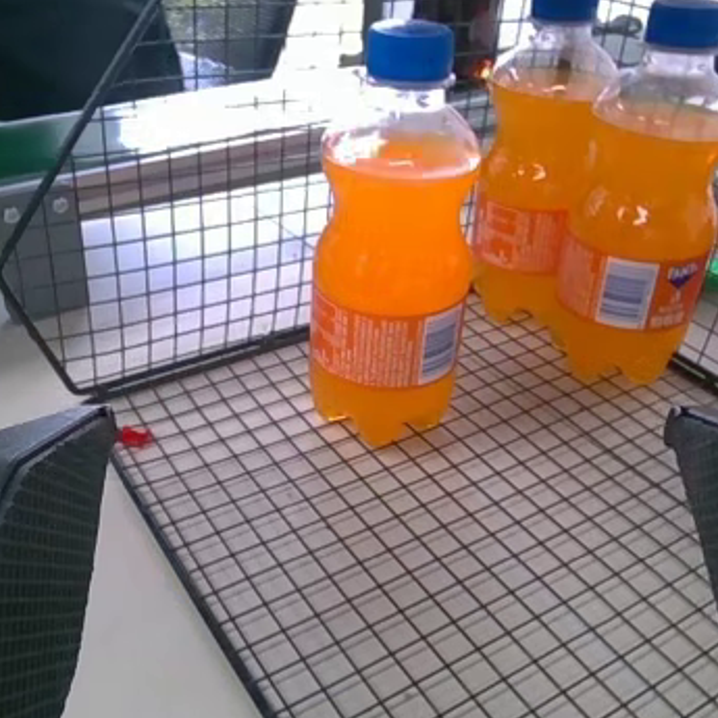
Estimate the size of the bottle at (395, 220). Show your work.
Actual span ≈ 16.1 cm
Opposite edges: (380, 444), (410, 21)
Span in the image = √((410 - 380)² + (444 - 21)²) = 424 px
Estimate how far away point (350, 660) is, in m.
0.257
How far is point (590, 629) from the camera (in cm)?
26.5
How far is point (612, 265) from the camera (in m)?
0.349
